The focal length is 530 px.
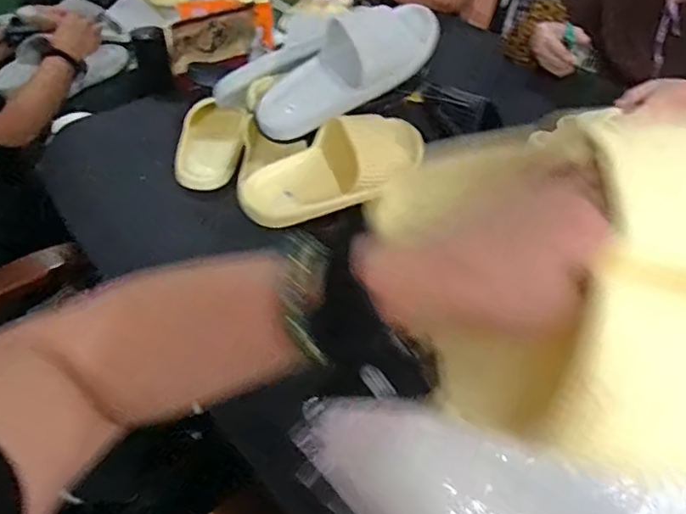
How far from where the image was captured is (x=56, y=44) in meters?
1.106

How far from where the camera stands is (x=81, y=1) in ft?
4.588

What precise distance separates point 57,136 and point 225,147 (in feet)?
1.014

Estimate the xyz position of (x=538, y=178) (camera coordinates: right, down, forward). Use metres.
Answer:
(0.121, -0.048, 0.322)

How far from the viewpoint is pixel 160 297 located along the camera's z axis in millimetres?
289

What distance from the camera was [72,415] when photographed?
0.282 m

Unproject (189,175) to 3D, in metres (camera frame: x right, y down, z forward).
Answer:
(-0.223, -0.119, 0.778)

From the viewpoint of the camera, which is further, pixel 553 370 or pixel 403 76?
pixel 403 76

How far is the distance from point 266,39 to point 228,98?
33.8cm

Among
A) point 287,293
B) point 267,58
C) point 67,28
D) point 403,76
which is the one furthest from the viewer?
point 67,28

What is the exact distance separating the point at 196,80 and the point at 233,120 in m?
0.211

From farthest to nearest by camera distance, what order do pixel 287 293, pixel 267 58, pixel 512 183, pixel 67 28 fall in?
pixel 67 28, pixel 267 58, pixel 512 183, pixel 287 293

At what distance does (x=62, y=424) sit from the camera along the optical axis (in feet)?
0.915

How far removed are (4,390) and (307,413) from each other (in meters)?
0.284

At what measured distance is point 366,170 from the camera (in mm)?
679

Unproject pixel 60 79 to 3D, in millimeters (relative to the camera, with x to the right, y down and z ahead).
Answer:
(-586, -370, 1114)

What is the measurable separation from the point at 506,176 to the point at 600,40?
956 mm

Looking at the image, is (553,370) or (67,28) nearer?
(553,370)

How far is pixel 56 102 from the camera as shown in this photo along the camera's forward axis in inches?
43.67

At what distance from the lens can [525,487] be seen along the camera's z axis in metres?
0.428

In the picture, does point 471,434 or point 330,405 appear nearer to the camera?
point 471,434

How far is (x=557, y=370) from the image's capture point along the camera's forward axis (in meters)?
0.266

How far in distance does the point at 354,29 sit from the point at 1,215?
100.1 centimetres
